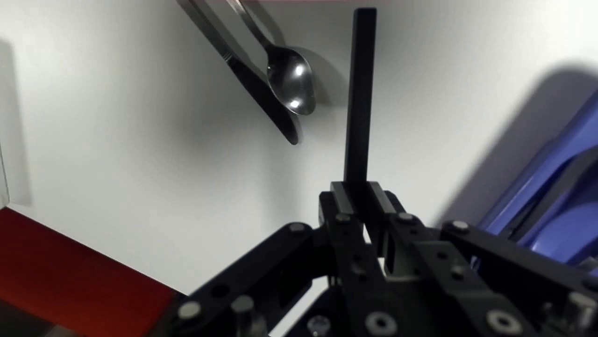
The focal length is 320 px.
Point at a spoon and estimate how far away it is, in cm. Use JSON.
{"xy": [289, 79], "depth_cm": 26.9}
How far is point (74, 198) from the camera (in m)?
0.439
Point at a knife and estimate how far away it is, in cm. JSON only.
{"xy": [263, 95], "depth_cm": 29.6}
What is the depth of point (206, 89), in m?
0.311
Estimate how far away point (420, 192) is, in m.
0.304
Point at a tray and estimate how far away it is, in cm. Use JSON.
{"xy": [528, 186], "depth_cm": 23.6}
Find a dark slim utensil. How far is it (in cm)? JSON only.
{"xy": [361, 94], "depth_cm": 15.6}
